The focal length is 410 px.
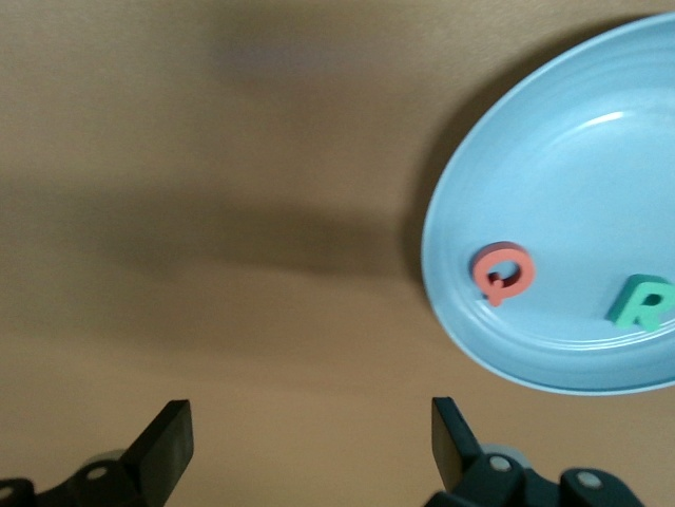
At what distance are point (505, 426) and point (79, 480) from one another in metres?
0.276

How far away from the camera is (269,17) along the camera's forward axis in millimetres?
185

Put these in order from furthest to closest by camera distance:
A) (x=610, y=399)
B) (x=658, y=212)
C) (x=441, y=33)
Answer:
(x=610, y=399) → (x=658, y=212) → (x=441, y=33)

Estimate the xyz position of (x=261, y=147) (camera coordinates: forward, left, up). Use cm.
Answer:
(21.4, 4.1, 5.6)

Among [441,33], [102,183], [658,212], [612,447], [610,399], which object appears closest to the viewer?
[441,33]

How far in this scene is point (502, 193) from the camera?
20.9 cm

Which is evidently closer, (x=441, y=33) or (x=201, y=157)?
(x=441, y=33)

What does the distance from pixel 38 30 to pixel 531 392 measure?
0.352 metres

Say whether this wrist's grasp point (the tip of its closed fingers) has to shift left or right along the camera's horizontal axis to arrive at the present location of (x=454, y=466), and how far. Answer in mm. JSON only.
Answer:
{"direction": "right", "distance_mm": 45}

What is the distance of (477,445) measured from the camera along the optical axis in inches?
4.58

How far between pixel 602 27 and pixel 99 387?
0.390 m

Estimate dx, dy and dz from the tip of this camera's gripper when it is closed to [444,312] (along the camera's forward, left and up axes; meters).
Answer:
(0.060, -0.068, 0.029)

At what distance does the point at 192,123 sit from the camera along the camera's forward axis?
0.211 metres

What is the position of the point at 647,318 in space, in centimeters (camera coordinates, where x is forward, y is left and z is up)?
(22.8, -17.3, -3.6)

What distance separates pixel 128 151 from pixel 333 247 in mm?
125

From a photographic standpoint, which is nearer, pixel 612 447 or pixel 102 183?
pixel 102 183

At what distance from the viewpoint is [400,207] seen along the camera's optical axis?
0.727ft

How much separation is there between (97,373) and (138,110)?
0.687 feet

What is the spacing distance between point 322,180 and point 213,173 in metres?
0.060

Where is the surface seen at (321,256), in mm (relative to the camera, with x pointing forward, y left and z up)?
(241, 11, -1)

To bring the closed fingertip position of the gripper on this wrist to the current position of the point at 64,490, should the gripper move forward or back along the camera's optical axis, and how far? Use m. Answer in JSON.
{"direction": "back", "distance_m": 0.063}

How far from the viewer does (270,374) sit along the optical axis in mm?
292

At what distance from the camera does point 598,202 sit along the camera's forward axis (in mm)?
207

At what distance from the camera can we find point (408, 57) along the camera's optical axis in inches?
7.36

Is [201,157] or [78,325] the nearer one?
[201,157]

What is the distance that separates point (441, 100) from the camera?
19.4 centimetres

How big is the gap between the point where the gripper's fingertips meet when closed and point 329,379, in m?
0.128
